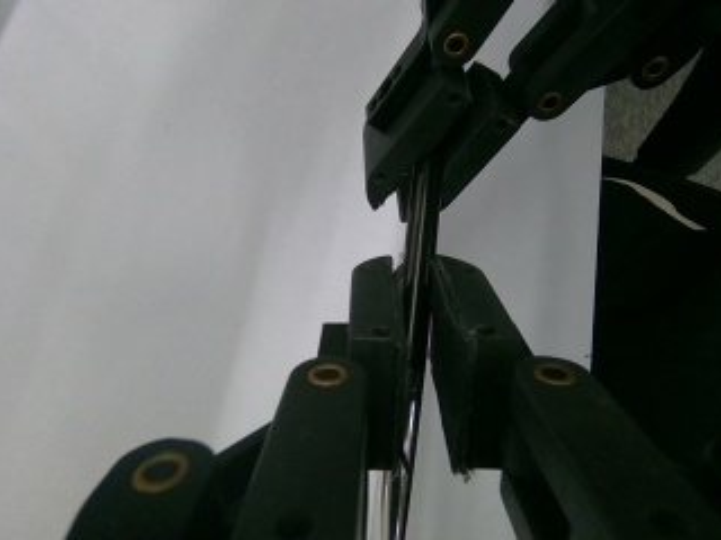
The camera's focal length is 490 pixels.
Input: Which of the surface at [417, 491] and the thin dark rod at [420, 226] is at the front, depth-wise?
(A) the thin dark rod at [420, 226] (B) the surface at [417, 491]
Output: A
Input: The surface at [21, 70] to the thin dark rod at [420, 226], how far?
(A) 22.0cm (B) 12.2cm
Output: A
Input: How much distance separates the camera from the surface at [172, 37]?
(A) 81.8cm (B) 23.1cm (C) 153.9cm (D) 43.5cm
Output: B
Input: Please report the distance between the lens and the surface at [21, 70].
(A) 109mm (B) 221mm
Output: B
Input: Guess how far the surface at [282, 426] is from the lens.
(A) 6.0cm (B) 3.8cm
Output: A
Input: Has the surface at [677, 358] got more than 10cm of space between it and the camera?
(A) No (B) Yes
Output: B
